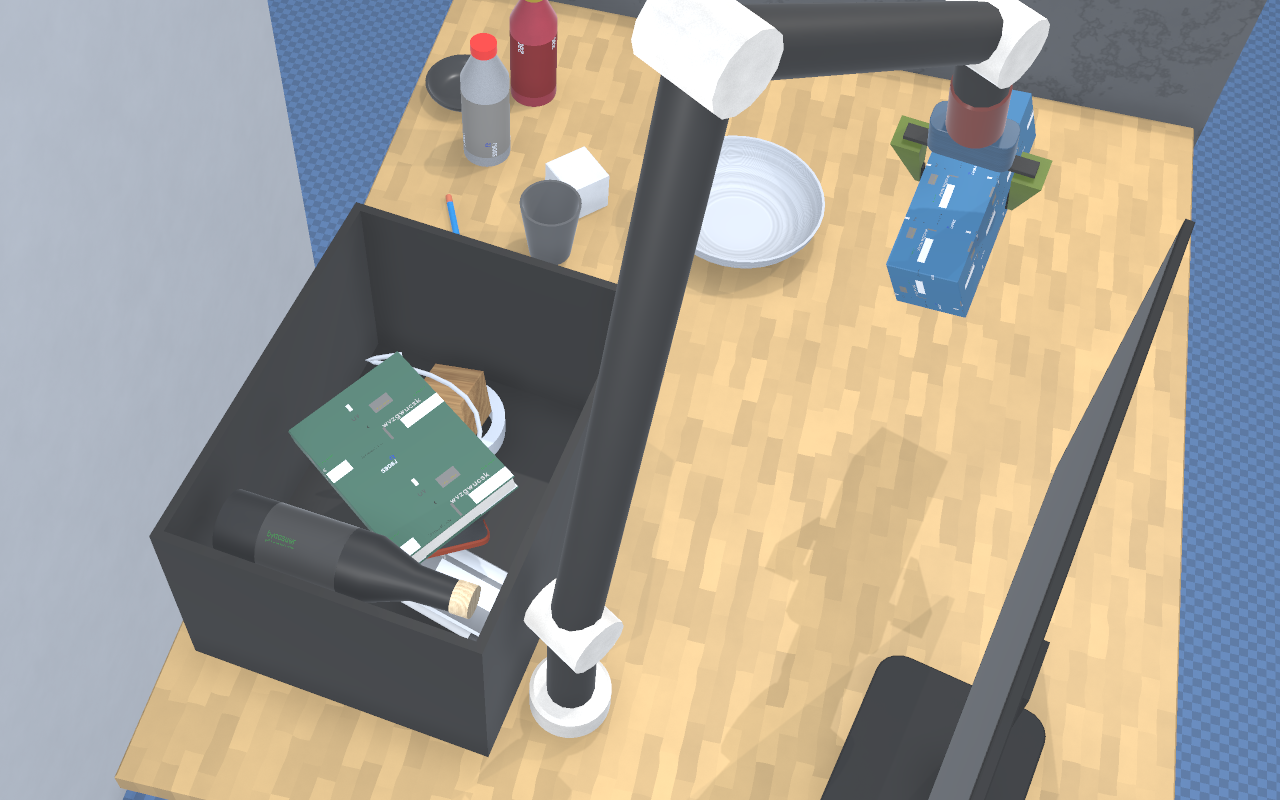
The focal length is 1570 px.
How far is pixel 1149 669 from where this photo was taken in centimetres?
154.0

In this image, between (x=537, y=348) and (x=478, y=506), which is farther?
(x=537, y=348)

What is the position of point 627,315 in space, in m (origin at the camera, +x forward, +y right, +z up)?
(1.031, -0.008, 0.055)

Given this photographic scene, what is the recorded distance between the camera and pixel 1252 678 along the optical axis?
8.195 feet

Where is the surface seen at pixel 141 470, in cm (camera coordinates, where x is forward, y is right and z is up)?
(208.7, -66.1, -9.4)

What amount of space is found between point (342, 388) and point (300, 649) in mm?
335

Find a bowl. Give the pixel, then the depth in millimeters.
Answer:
(759, 205), 1848 millimeters

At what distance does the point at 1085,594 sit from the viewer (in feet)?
5.194

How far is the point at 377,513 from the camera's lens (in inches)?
55.24

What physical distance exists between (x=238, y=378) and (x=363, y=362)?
2.554 feet

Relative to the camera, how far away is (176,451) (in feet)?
7.212

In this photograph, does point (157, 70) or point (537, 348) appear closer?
point (537, 348)

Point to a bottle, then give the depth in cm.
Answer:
(334, 555), 133.0 cm

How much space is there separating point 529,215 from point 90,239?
1.648 feet

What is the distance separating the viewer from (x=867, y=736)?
4.833 feet

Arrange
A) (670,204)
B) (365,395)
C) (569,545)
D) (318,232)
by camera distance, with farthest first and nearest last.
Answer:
(318,232), (365,395), (569,545), (670,204)

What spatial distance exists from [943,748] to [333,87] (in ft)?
6.881

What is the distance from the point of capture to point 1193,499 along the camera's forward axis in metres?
2.683

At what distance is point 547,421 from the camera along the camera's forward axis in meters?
1.661
